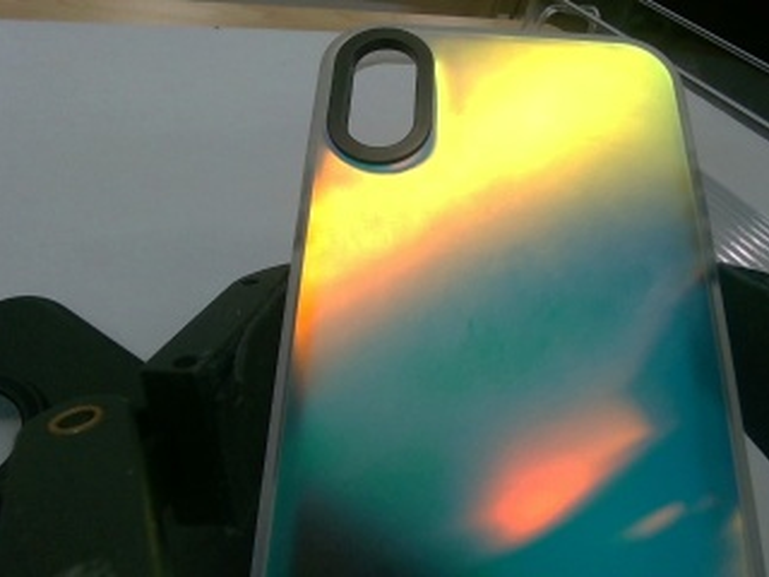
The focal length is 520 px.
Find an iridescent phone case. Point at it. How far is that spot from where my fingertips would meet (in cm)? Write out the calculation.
Where the fingertips would meet: at (496, 318), depth ~ 11.2 cm
Iridescent phone case: at (508, 438), depth ~ 7.2 cm
Ahead = object depth - fingertip depth = 7.2 - 11.2 = -4.0 cm
Right of the fingertips ~ -0.2 cm
Down from the fingertips ~ 1.4 cm
Distance = sqrt(ahead**2 + right**2 + down**2) = sqrt((-4.0)**2 + (-0.2)**2 + 1.4**2) = 4.2 cm
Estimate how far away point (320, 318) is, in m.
0.079
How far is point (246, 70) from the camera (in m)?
0.297
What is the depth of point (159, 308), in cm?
16.8
